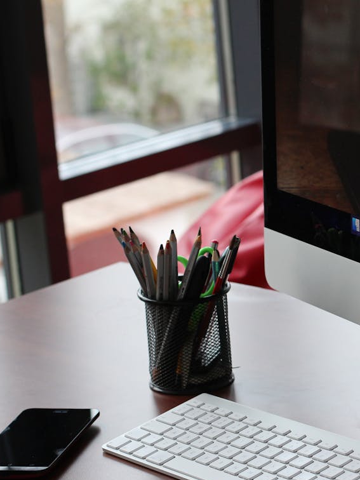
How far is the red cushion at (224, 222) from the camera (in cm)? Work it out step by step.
Opposite edges: (259, 172), (259, 287)
Physical span parallel to the image plane ≈ 17.0 cm
Span in the image = 287 - 172 = 115 px
Focal length ≈ 1820 px
Distance from the camera = focal length · physical span / span in the image = 1820 · 17.0 / 115 = 269.0 cm
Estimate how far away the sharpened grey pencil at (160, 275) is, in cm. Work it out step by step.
Opposite edges: (160, 244), (160, 300)
Physical span parallel to the image plane ≈ 5.9 cm
Span in the image = 300 - 244 = 56 px
Distance from the camera = focal length · physical span / span in the image = 1820 · 5.9 / 56 = 191.8 cm
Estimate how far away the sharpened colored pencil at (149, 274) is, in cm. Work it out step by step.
Opposite edges: (145, 242), (153, 299)
Physical span parallel to the image plane ≈ 6.0 cm
Span in the image = √((153 - 145)² + (299 - 242)²) = 58 px
Distance from the camera = focal length · physical span / span in the image = 1820 · 6.0 / 58 = 188.3 cm
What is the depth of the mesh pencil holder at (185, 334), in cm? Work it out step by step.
Opposite edges: (137, 292), (233, 381)
Physical span parallel to the image plane ≈ 13.6 cm
Span in the image = √((233 - 137)² + (381 - 292)²) = 131 px
Distance from the camera = focal length · physical span / span in the image = 1820 · 13.6 / 131 = 188.9 cm
